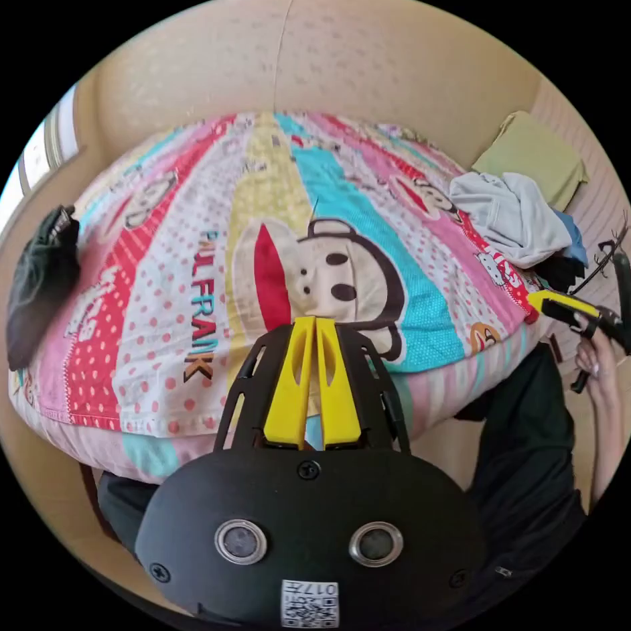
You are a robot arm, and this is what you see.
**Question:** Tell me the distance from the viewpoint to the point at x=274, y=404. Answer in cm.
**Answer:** 7.0

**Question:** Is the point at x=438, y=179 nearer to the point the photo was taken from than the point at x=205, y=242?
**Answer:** no

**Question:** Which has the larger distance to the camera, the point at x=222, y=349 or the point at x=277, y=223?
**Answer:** point at x=277, y=223

